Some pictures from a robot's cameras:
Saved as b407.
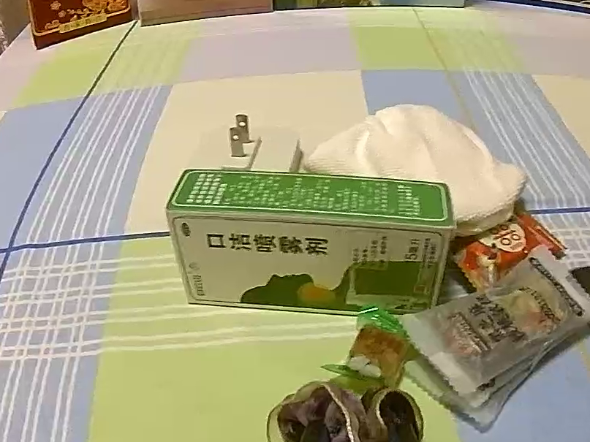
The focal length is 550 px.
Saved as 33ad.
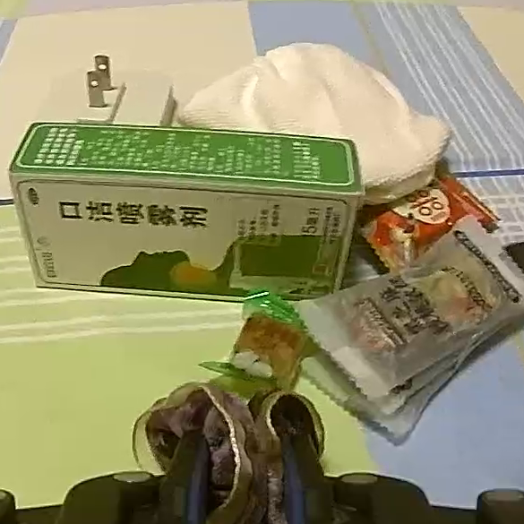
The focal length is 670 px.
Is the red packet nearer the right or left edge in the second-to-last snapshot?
right
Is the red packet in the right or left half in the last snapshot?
right
